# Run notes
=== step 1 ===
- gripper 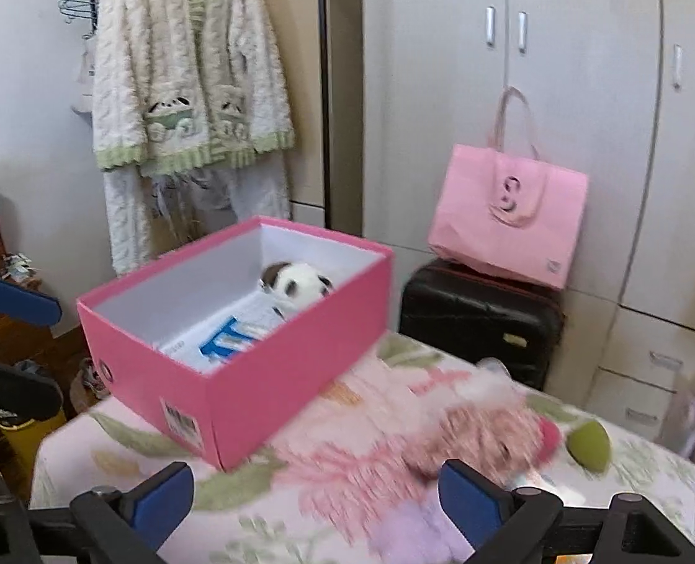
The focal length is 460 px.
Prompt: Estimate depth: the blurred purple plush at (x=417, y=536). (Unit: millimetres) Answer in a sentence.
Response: Its depth is about 255 millimetres.

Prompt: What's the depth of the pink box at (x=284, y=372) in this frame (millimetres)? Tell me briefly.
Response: Depth: 318 millimetres.

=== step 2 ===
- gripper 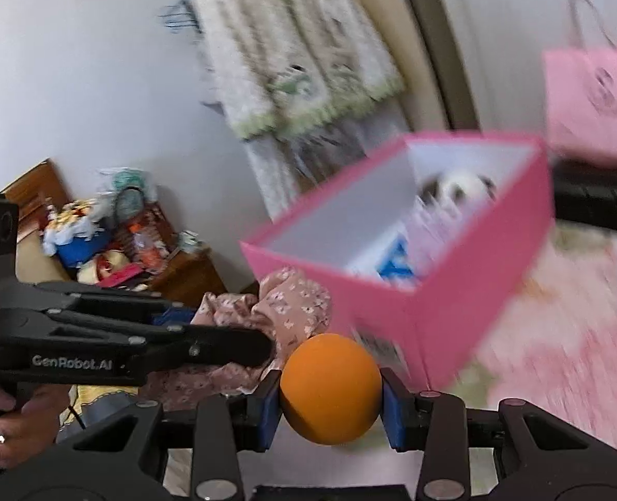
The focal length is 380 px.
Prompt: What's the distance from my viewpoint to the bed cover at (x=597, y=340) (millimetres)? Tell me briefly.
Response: 196 millimetres, roughly.

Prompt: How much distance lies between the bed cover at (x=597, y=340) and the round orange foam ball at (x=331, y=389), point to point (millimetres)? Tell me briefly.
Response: Close to 203 millimetres.

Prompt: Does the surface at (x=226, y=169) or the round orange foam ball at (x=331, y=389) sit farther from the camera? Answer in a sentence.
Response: It would be the surface at (x=226, y=169).

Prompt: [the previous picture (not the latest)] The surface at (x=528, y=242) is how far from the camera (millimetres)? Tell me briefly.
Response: Depth: 755 millimetres.

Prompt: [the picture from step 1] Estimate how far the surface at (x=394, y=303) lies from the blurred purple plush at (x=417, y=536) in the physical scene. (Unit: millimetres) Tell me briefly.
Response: Around 813 millimetres, point to point.

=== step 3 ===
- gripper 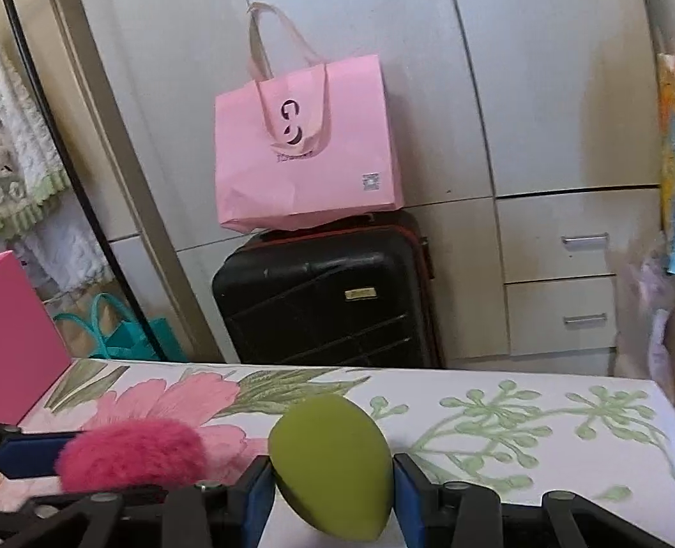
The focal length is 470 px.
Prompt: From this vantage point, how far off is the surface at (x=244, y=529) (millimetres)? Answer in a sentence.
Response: That's 85 millimetres.

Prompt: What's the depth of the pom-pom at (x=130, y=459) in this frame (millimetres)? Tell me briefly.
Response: 143 millimetres, roughly.

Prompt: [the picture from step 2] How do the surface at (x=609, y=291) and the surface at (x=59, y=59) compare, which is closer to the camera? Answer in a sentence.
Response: The surface at (x=609, y=291) is the nearer one.

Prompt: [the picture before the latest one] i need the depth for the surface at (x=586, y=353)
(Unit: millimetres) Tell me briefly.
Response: Estimated at 193 millimetres.

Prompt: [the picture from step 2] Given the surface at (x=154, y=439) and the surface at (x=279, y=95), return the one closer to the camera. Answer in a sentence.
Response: Pretty sure it's the surface at (x=154, y=439).

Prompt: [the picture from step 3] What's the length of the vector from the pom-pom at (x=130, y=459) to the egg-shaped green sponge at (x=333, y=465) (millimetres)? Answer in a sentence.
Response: The distance is about 75 millimetres.

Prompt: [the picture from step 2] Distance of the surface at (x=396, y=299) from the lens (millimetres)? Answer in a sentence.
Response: Its depth is about 183 millimetres.

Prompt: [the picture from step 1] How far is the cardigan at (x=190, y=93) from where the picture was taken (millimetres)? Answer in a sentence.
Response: It's 847 millimetres away.

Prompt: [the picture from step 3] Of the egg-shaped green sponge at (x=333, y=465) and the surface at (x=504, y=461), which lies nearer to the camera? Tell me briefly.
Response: Going with the egg-shaped green sponge at (x=333, y=465).

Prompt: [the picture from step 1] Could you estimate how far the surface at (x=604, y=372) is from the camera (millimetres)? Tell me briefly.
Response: 873 millimetres.

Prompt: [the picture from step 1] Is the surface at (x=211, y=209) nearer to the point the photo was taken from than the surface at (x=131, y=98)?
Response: no

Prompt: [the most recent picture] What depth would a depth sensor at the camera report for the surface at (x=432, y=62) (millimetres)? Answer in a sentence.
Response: The camera is 619 millimetres from the surface at (x=432, y=62).

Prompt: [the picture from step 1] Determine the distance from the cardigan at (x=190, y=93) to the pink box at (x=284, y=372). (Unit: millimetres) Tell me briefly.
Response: ~746 millimetres

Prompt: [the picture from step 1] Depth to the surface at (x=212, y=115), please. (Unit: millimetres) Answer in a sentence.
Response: It's 913 millimetres away.

